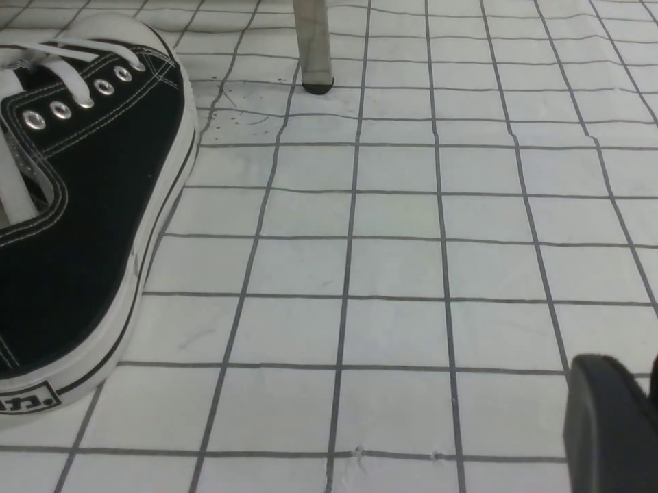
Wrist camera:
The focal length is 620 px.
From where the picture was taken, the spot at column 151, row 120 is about 13.4 in away.
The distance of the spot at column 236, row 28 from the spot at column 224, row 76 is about 3.0 in.
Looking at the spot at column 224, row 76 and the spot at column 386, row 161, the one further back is the spot at column 224, row 76.
